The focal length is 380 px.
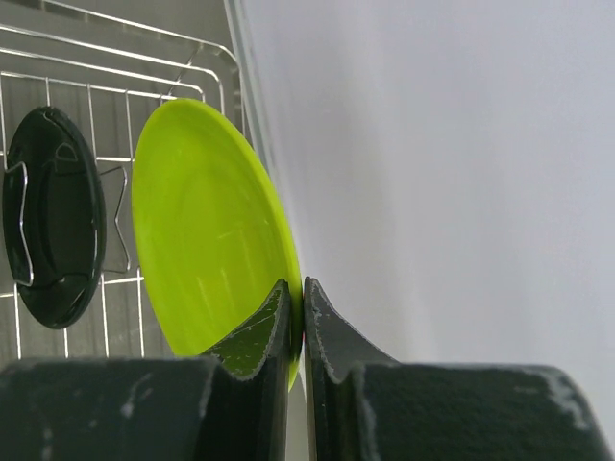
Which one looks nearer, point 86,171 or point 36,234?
point 86,171

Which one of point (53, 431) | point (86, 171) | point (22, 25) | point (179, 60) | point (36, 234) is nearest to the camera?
point (53, 431)

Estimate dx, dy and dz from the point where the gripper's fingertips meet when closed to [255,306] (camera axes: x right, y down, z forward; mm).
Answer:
(-21, 14, 28)

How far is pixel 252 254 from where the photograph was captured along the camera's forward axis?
173 millimetres

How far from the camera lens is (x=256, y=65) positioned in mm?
456

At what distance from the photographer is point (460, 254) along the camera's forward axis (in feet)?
1.08

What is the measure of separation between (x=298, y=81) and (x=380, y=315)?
285 millimetres

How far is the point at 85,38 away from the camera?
1.108ft

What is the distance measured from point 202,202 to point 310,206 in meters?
0.29

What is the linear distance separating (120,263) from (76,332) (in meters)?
0.07

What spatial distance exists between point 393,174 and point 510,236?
121 mm

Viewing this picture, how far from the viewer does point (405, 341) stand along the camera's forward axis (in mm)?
405

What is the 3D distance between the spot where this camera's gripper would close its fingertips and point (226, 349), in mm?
71

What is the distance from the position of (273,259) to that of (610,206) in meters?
0.23

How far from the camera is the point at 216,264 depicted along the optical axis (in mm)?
196

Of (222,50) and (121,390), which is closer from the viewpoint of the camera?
(121,390)

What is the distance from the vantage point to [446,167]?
320mm

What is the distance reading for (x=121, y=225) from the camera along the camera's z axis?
0.35 meters

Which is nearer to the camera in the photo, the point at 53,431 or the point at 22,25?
the point at 53,431

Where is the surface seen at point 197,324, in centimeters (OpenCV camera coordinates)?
(-6.2, 5.1, 21.3)

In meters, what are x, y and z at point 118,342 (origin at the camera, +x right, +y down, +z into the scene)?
(-0.177, 0.102, 0.351)

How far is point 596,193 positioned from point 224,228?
0.24 metres

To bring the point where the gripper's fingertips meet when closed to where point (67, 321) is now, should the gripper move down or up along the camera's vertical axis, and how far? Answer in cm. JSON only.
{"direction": "down", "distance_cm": 3.6}

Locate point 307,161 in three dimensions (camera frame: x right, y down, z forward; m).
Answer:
(0.000, -0.088, 0.460)

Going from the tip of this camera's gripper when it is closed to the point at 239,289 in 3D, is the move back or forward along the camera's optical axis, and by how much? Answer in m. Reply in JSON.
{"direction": "forward", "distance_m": 0.036}

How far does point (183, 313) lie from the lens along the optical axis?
219 mm

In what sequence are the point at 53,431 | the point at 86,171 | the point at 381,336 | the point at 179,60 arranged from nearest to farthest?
the point at 53,431 < the point at 86,171 < the point at 179,60 < the point at 381,336
